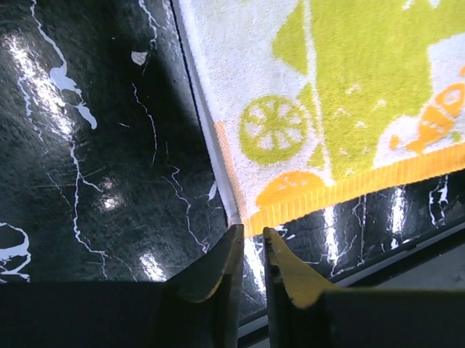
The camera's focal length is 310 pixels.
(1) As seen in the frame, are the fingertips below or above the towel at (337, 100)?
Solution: The fingertips appear below the towel at (337, 100) in the frame.
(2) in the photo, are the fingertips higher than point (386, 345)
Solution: Yes.
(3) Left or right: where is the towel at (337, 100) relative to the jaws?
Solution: My answer: right.
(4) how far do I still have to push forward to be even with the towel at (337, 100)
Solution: Around 60 mm forward.
